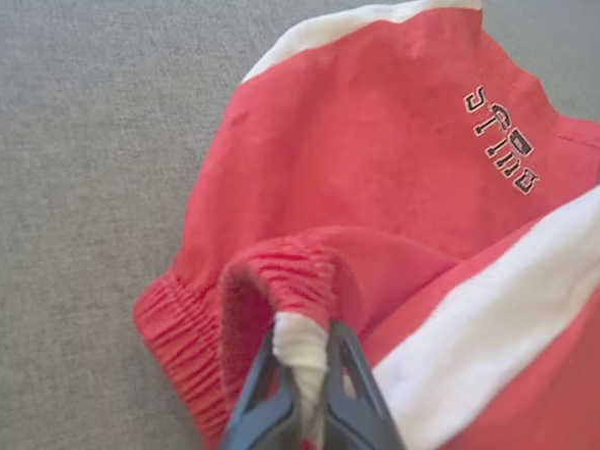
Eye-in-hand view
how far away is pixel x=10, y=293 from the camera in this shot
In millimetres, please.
149 millimetres

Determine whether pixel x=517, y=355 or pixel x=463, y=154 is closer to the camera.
pixel x=517, y=355

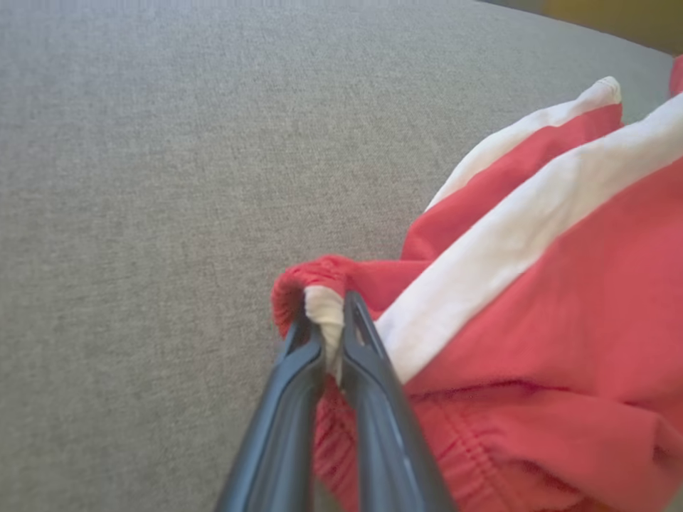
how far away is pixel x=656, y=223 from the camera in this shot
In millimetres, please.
141 millimetres

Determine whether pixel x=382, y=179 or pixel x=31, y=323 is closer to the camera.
pixel x=31, y=323

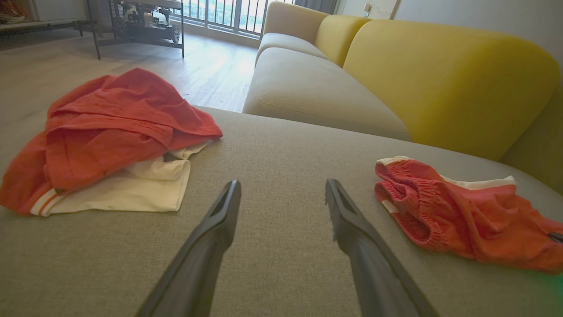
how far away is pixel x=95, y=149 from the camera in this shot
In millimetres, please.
215 millimetres

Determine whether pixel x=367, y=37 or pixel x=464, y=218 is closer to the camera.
pixel x=464, y=218

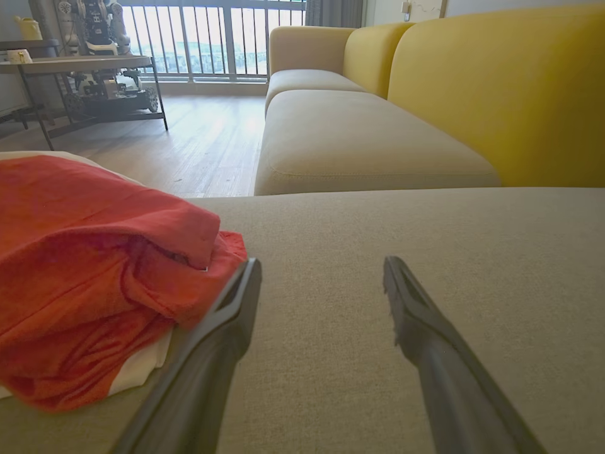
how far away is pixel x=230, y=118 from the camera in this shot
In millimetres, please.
2390 millimetres

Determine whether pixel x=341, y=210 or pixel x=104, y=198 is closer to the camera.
pixel x=104, y=198

